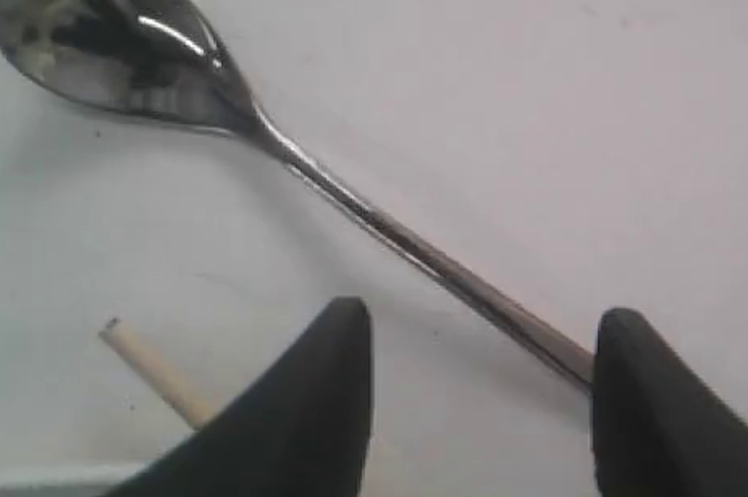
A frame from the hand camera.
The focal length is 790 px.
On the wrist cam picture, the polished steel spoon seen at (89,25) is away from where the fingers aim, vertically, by 4.9 cm up.
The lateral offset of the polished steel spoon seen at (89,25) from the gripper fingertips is 7.5 cm left.
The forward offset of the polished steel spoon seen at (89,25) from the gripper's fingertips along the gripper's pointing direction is 5.3 cm.
